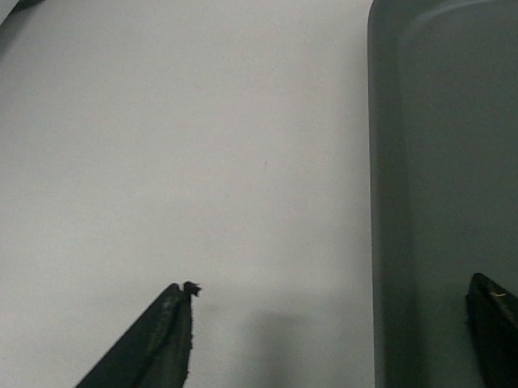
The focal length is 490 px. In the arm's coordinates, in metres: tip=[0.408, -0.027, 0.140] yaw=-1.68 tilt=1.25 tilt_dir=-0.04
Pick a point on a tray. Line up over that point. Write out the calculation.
Tray: pixel (513, 44)
Going straight down, the gripper lands at: (341, 338)
Gap right in the picture ≈ 0.065 m
Gap up in the picture ≈ 0.085 m
Picture right, in the arm's axes = (cos(yaw), sin(yaw)) = (cos(-1.68), sin(-1.68)) = (-0.109, -0.994)
Picture up, in the arm's axes = (-sin(yaw), cos(yaw)) = (0.994, -0.109)
Move = gap right × picture right + gap up × picture up = 0.065 × (-0.109, -0.994) + 0.085 × (0.994, -0.109) = (0.077, -0.074) m
Goal = tip + move = (0.408, -0.027) + (0.077, -0.074) = (0.485, -0.101) m
Distance to move = √(0.077² + (-0.074)²) = 0.107 m
Lined up before moving (within 0.02 m)? 0.107 ≥ 0.02, so no
